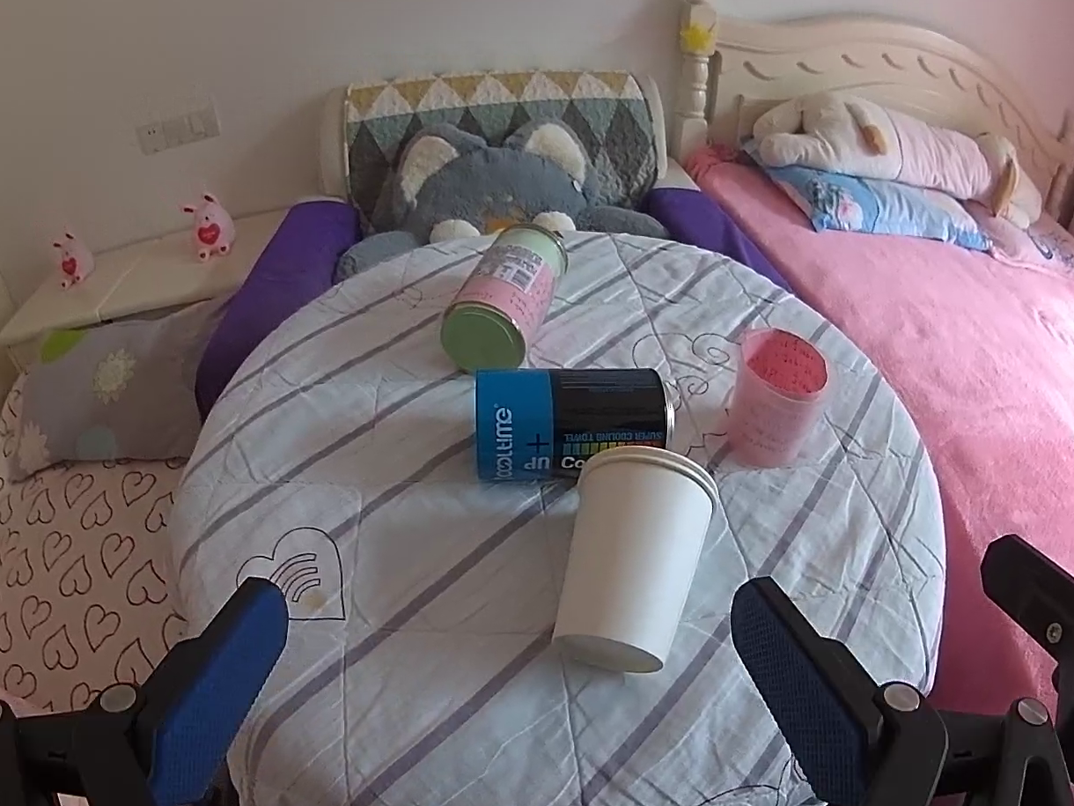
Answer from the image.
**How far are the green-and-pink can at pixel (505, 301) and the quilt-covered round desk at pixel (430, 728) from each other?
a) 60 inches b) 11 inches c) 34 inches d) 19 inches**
b

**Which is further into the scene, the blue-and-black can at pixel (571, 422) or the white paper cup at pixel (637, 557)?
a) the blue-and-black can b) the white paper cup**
a

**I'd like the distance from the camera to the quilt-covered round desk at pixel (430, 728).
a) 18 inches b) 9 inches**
b

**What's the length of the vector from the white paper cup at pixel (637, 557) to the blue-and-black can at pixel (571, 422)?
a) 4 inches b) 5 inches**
a

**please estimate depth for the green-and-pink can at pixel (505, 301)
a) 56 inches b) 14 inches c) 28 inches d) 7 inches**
b

